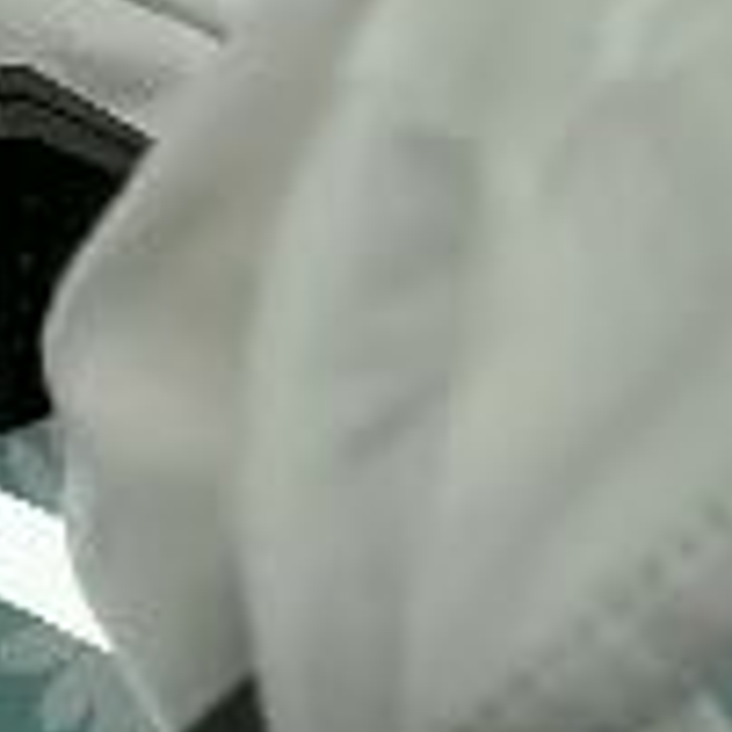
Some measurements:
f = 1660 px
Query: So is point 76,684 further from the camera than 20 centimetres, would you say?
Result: yep
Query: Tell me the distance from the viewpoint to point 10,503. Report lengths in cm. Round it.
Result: Relative to the camera, point 10,503 sits at a depth of 48 centimetres.
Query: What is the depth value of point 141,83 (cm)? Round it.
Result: Seen from the camera, point 141,83 lies at a depth of 43 centimetres.
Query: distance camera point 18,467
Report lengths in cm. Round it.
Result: The depth of point 18,467 is 47 centimetres.
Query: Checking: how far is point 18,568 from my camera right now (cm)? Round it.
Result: The depth of point 18,568 is 48 centimetres.
